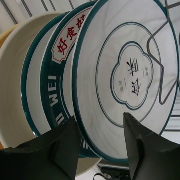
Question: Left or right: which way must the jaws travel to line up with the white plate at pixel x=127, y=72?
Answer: For the white plate at pixel x=127, y=72, it's right.

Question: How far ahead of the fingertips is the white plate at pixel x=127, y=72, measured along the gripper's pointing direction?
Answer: Around 0.046 meters to go.

